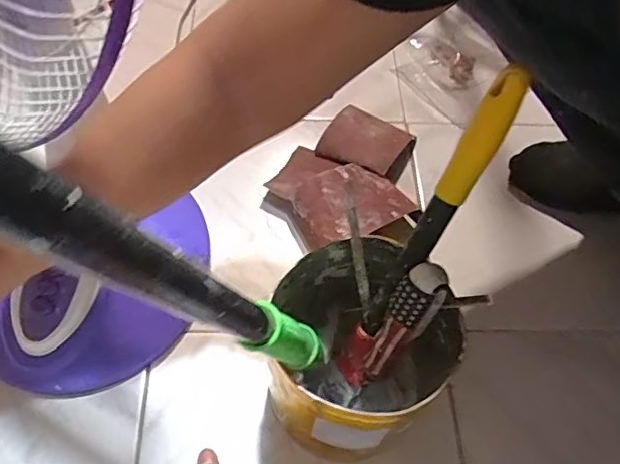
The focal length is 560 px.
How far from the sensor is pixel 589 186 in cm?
68.6

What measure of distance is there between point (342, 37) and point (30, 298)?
0.377 m

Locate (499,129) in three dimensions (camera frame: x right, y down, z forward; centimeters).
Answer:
(12.8, -7.0, 37.8)

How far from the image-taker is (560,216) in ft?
2.245

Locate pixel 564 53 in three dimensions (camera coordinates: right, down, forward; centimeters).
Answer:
(18.1, -12.7, 39.6)

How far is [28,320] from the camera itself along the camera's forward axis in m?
0.516

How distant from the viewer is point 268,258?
0.633 m

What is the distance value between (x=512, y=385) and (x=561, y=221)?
21.3 centimetres

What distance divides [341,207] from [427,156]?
17.2cm

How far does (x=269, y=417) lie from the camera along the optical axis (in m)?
0.538

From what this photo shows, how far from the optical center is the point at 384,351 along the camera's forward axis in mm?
454

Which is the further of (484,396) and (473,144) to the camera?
(484,396)

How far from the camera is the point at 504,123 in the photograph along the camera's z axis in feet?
1.234

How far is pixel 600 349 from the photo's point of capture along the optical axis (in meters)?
0.613

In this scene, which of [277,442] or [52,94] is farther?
[277,442]

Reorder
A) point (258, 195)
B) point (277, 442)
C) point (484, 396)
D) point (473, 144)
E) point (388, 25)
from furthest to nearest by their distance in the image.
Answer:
point (258, 195)
point (484, 396)
point (277, 442)
point (473, 144)
point (388, 25)

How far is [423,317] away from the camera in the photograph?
434 millimetres

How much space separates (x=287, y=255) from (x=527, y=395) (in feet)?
0.988

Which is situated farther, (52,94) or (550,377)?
(550,377)

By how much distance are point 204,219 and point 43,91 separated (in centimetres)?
28.7

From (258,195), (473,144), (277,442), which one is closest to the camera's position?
(473,144)

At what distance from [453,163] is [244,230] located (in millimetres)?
305

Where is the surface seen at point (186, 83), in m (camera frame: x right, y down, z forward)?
(-0.081, -0.097, 0.364)
